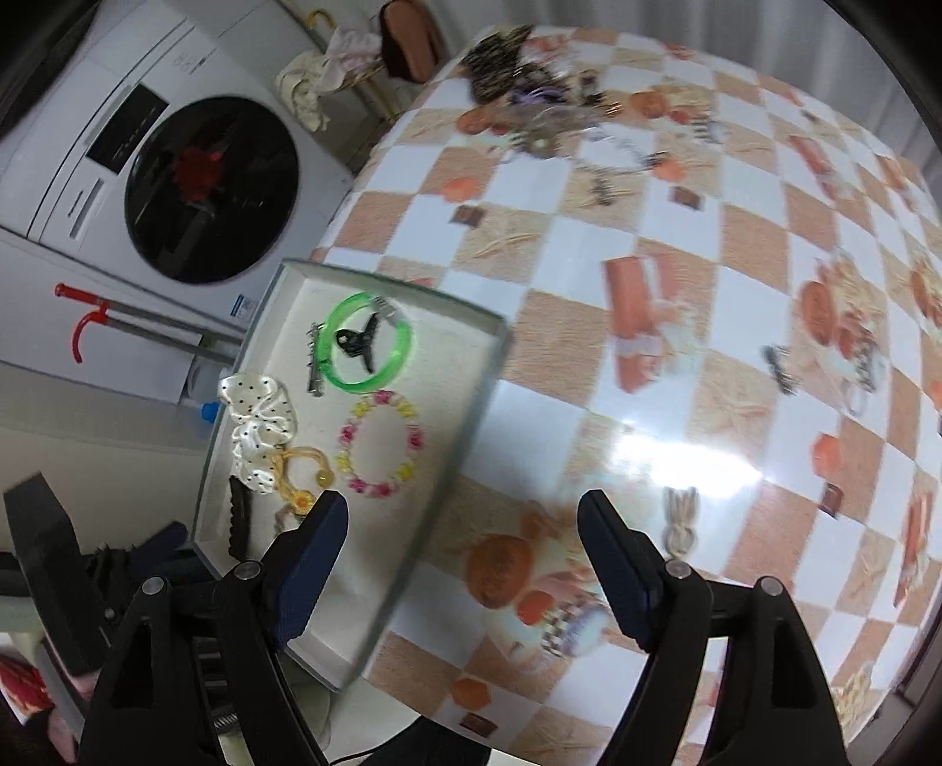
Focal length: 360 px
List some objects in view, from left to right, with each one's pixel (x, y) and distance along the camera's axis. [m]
- black hair clip: [241, 498]; 0.276 m
- yellow hair tie: [301, 501]; 0.255 m
- silver hair clip: [315, 387]; 0.265 m
- green bracelet: [348, 307]; 0.262 m
- black hair clip: [354, 343]; 0.248 m
- white tray: [458, 352]; 0.241 m
- beige hair tie: [681, 507]; 0.183 m

